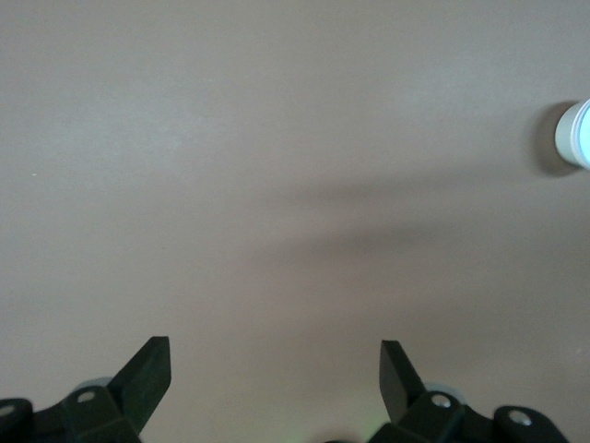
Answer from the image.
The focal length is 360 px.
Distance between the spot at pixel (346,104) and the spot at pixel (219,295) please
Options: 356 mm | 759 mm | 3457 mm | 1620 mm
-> 356 mm
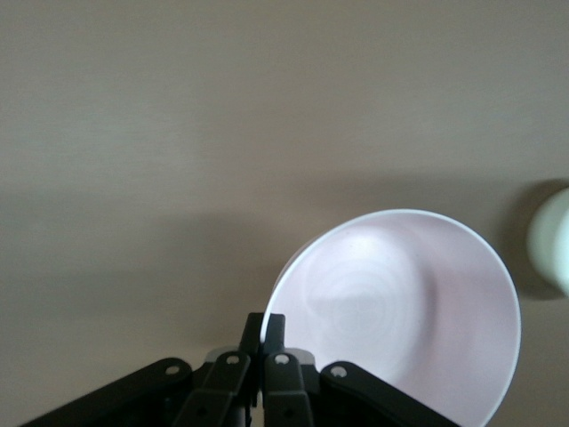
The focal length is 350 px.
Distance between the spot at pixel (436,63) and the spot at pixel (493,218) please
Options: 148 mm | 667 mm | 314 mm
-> 148 mm
